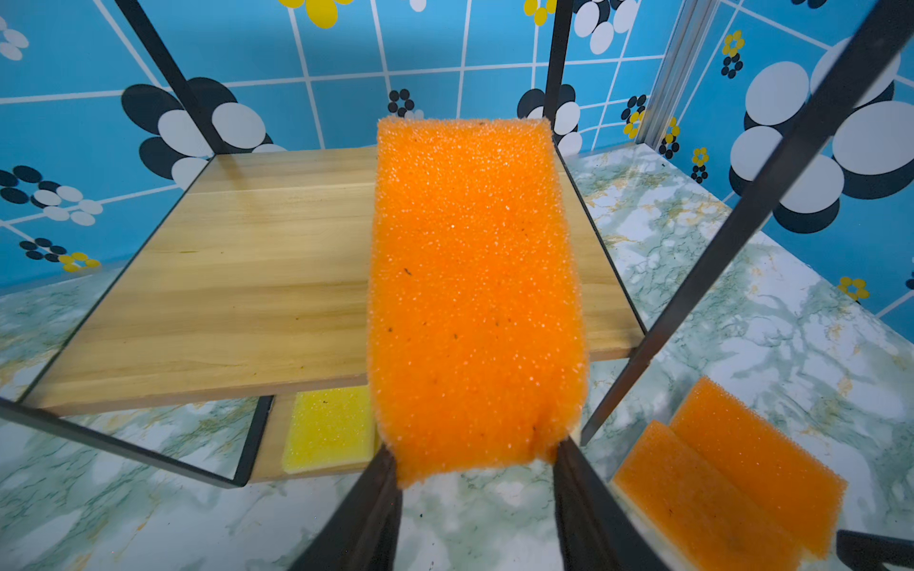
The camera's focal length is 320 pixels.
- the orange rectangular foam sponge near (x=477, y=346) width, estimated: 67 millimetres
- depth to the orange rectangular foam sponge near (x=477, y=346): 93 millimetres
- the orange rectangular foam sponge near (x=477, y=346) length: 112 millimetres
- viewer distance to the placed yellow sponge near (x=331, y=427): 270 millimetres
